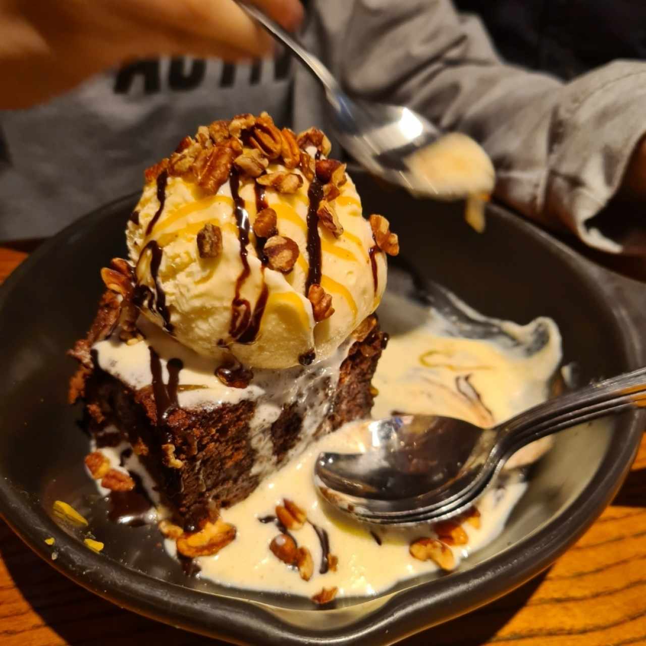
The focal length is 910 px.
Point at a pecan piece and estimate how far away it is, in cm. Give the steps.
Pixel: (206, 539)
Edge pixels: (177, 550), (235, 528)
Apparent span = √((235 - 177)² + (550 - 528)²) = 62 px
Actual span ≈ 1.7 cm
Depth = focal length · actual span / apparent span = 910 · 1.7 / 62 = 25.0 cm
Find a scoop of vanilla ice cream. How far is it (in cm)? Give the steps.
Pixel: (258, 285)
Edge pixels: (128, 249), (380, 295)
Apparent span = √((380 - 128)² + (295 - 249)²) = 256 px
Actual span ≈ 6.7 cm
Depth = focal length · actual span / apparent span = 910 · 6.7 / 256 = 23.8 cm
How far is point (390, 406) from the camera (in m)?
0.30
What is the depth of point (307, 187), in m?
0.25
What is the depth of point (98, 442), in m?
0.28
